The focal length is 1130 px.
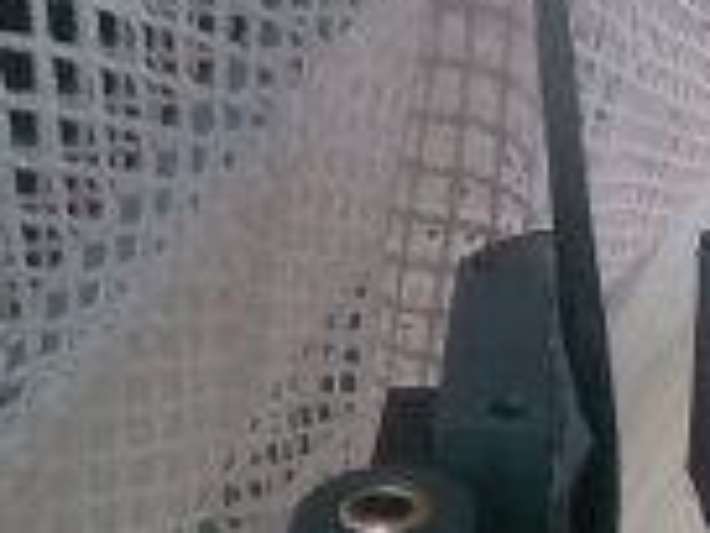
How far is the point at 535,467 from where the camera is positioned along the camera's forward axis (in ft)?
0.248

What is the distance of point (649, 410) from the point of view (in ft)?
0.916

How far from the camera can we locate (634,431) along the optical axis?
10.95 inches

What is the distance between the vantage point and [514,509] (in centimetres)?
7.6

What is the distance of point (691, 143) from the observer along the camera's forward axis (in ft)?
0.912
